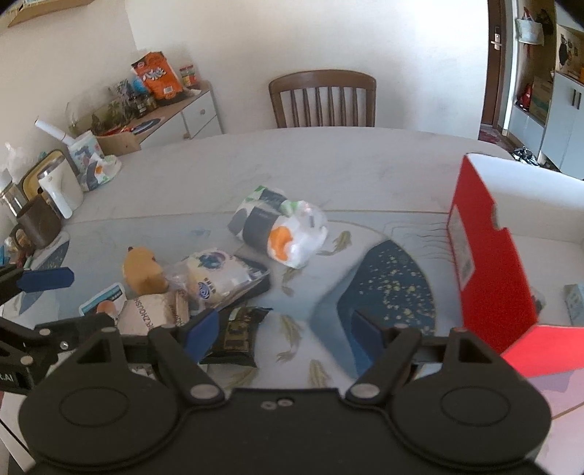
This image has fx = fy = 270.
Depth reading at the point at (266, 43) (centimeters)? Tell me briefly. The point at (266, 43) sits about 90.8 centimetres away.
How far does the point at (198, 166) lie from the point of view of this shot (centimeters)? Tell me briefly. 52.0 centimetres.
What's the distance to the point at (483, 188) from the camera position (centimeters)? Tell me briefly. It's about 19.7 centimetres away.
